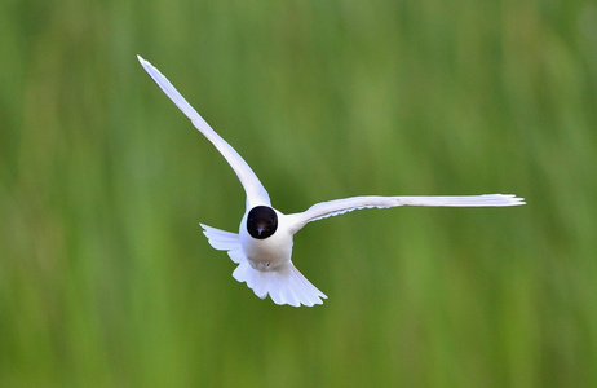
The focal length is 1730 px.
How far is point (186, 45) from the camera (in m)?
2.754
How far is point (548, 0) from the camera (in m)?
2.910
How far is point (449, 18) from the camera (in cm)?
287.3
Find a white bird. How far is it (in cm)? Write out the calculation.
Location: (277, 226)
Edges: (141, 64), (521, 203)
Size in the image = √((521 − 141)² + (203 − 64)²) = 405 px
True size ≈ 53.0 cm
Depth = focal length × true size ÷ size in the image = 1730 × 53.0 ÷ 405 = 226.4 cm
